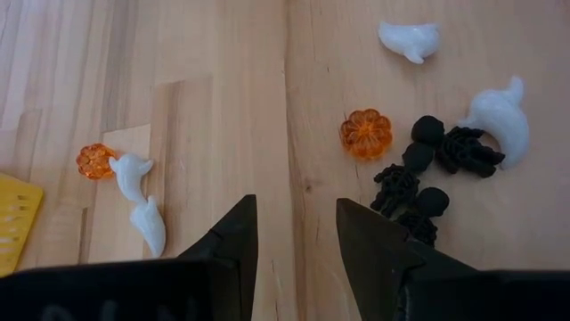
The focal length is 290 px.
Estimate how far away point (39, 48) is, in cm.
24.5
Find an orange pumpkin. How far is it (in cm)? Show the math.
Position in the image: (367, 126)
Edge pixels: (340, 134), (391, 134)
Apparent size = 391 - 340 = 51 px
Actual size ≈ 2.2 cm
Depth = focal length × actual size / apparent size = 290 × 2.2 / 51 = 12.5 cm
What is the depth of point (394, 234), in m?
0.077
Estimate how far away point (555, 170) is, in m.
0.111
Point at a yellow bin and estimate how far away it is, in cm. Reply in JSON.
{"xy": [20, 194], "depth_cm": 18.9}
